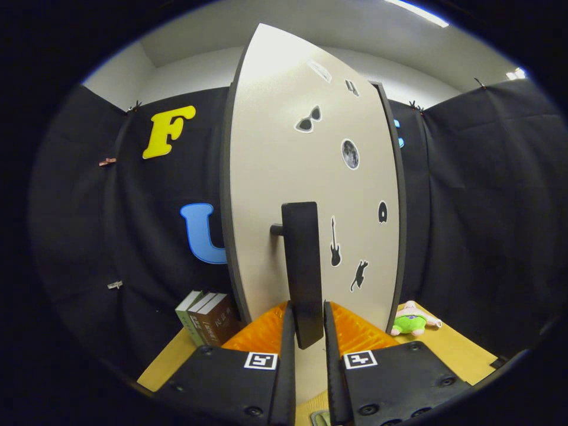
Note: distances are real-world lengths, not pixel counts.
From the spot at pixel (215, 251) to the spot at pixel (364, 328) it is 63.1cm.
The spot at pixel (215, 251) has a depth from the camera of 63.9cm.
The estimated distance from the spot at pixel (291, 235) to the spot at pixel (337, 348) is 7.6cm.
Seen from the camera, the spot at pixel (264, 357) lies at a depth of 5.9cm.
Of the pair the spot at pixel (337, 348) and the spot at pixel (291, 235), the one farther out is the spot at pixel (291, 235).
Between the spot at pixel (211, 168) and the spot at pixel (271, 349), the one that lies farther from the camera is the spot at pixel (211, 168).
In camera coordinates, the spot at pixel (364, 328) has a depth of 8.1cm.
